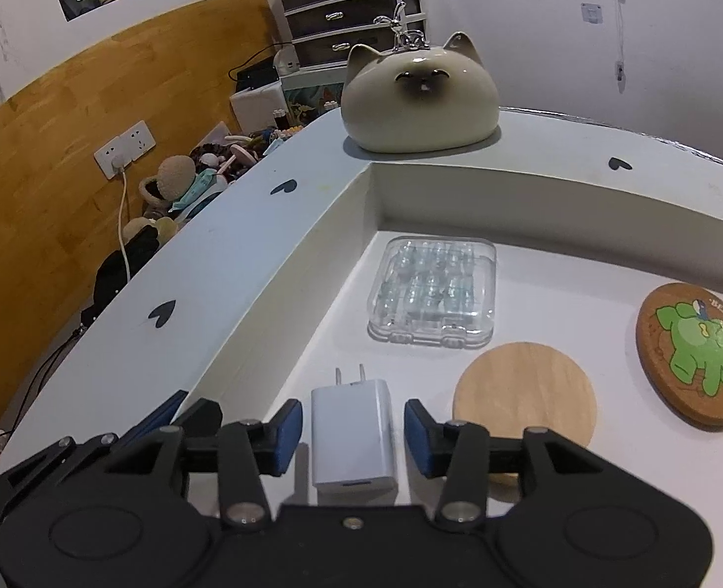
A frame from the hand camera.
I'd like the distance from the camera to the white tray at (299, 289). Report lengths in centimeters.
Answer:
21.0 centimetres
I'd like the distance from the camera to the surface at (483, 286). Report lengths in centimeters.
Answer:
21.7 centimetres
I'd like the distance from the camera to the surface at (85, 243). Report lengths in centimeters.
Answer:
72.6 centimetres
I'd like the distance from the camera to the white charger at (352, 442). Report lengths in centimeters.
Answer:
14.5 centimetres
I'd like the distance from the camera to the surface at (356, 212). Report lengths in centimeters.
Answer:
25.2 centimetres
